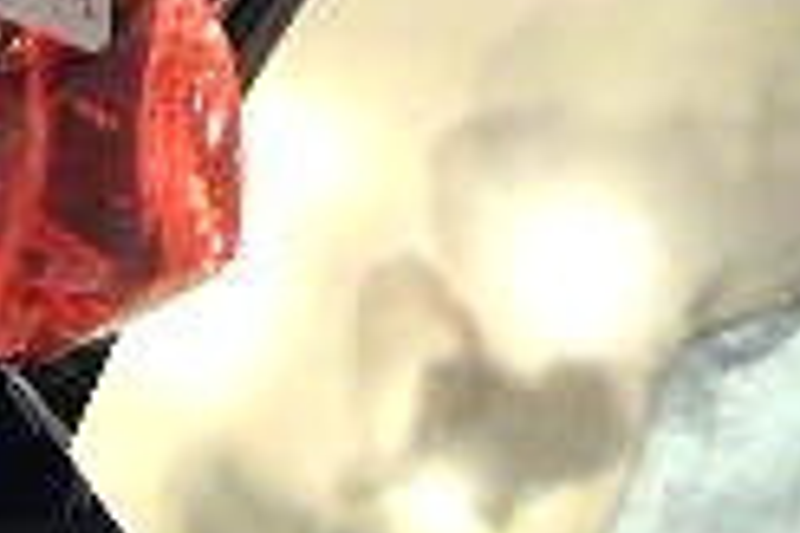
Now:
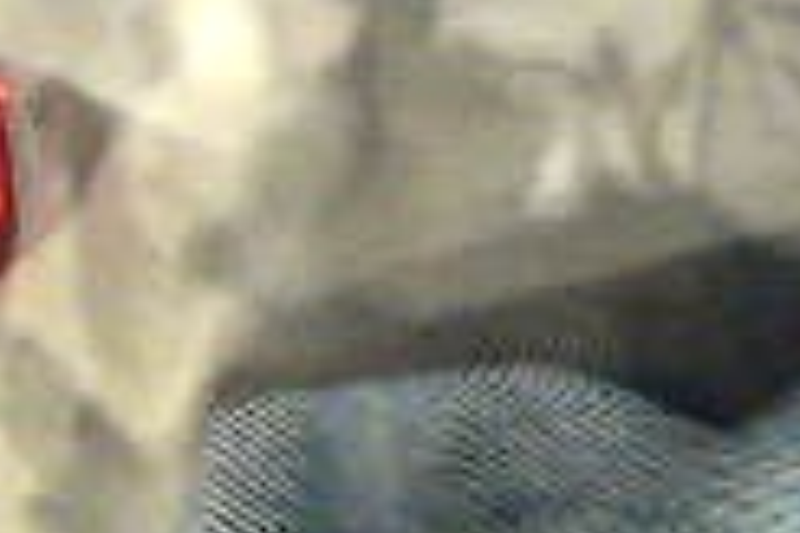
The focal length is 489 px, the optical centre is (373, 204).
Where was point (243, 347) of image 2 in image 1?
[660, 363]
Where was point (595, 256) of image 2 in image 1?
[779, 297]
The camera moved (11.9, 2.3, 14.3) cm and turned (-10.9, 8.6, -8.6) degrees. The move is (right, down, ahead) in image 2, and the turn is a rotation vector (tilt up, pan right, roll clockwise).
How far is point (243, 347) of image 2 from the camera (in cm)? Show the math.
In image 1: (660, 363)
Lens distortion: too large to triangulate
Depth: about 9.2 cm
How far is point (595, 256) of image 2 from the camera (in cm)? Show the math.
In image 1: (779, 297)
Lens distortion: too large to triangulate
Depth: about 8.1 cm
